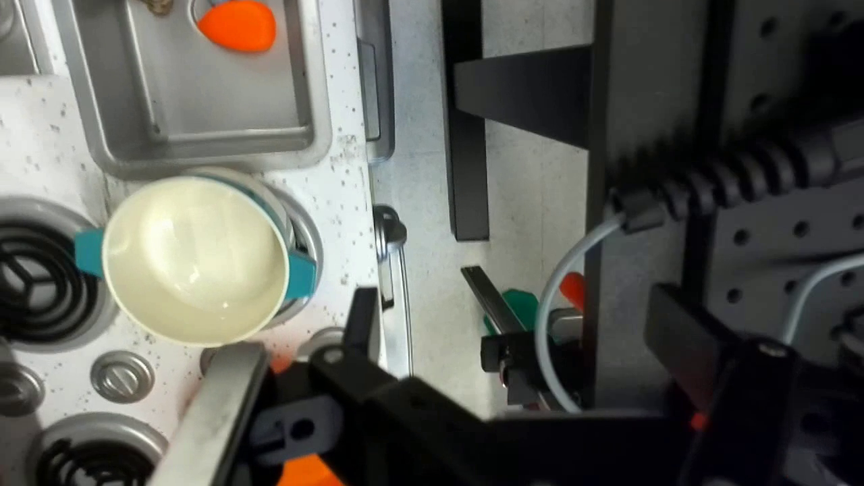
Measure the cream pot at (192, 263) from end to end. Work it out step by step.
True span ≈ 11.7 cm
Edge pixels: (165, 338), (225, 184)
Span in the image = √((225 - 165)² + (338 - 184)²) = 165 px
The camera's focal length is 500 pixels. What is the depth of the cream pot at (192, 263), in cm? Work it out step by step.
Depth = focal length · true span / span in the image = 500 · 11.7 / 165 = 35.5 cm
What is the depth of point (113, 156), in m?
0.390
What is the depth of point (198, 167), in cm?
41.0
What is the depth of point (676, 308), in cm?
13.2
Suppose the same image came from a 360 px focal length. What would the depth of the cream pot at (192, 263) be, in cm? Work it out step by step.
Depth = focal length · true span / span in the image = 360 · 11.7 / 165 = 25.5 cm
